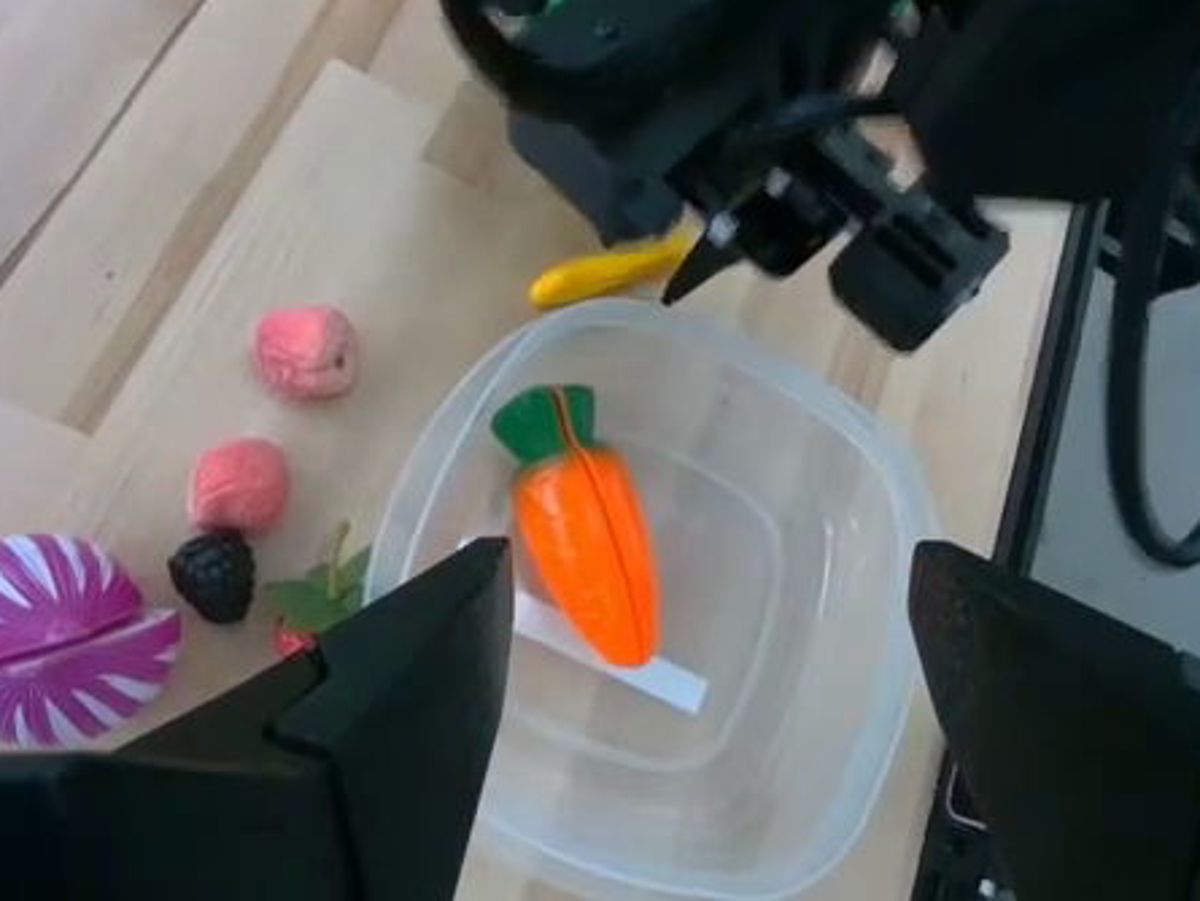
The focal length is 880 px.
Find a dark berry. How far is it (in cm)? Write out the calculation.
Position in the image: (211, 573)
Edges: (211, 530), (211, 621)
Size in pixels = 621 - 530 = 91 px
Physical size ≈ 2.6 cm
Depth = focal length × physical size / size in pixels = 880 × 2.6 / 91 = 25.1 cm
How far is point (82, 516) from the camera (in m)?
0.257
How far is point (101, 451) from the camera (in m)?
0.262
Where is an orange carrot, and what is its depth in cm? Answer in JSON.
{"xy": [589, 548], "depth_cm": 26.6}
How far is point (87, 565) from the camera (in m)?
0.226
